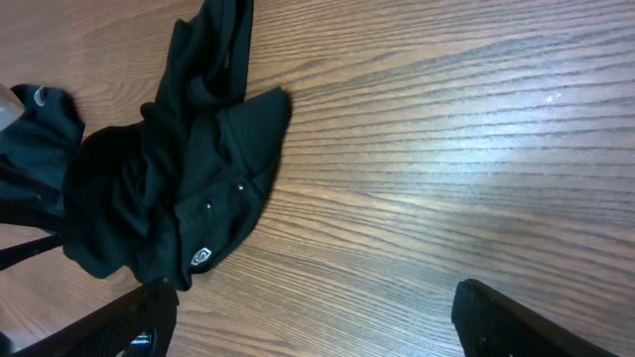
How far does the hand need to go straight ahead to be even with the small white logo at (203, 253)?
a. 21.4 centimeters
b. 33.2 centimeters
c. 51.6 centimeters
a
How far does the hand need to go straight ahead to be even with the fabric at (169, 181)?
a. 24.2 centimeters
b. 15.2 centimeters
a
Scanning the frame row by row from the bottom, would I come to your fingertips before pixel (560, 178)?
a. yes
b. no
a
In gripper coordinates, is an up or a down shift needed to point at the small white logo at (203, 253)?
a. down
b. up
a
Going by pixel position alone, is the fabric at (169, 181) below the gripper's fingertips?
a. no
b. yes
a
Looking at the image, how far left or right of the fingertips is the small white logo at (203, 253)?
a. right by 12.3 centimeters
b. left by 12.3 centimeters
b
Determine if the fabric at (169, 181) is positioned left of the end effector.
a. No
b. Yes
b
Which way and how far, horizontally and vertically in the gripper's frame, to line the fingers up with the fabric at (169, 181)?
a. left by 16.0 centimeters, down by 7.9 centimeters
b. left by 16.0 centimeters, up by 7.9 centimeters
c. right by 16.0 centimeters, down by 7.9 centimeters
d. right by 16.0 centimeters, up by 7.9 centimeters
a
